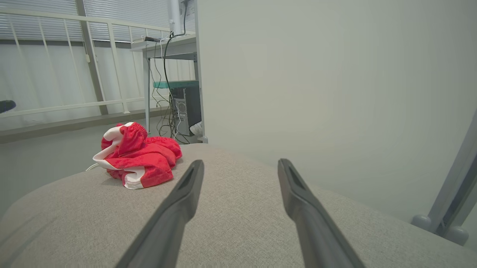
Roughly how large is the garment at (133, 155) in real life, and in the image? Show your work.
Real span ≈ 15.5 cm
Opposite edges: (101, 141), (171, 173)
Apparent span = √((171 − 101)² + (173 − 141)²) = 77 px
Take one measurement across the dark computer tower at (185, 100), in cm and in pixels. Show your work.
Real span ≈ 43.1 cm
Opposite edges: (184, 81), (189, 135)
Apparent span = √((189 − 184)² + (135 − 81)²) = 54 px
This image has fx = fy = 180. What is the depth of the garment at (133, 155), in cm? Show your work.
Distance = focal length × real span ÷ apparent span = 180 × 15.5 ÷ 77 = 36.2 cm
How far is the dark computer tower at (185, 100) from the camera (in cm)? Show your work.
Distance = focal length × real span ÷ apparent span = 180 × 43.1 ÷ 54 = 143.7 cm
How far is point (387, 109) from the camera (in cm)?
47.0
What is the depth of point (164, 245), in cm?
6.1
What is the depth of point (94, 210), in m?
0.287
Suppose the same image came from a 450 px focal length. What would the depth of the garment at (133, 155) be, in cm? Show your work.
Distance = focal length × real span ÷ apparent span = 450 × 15.5 ÷ 77 = 90.6 cm
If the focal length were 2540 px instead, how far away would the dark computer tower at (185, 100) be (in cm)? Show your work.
Distance = focal length × real span ÷ apparent span = 2540 × 43.1 ÷ 54 = 2027.3 cm
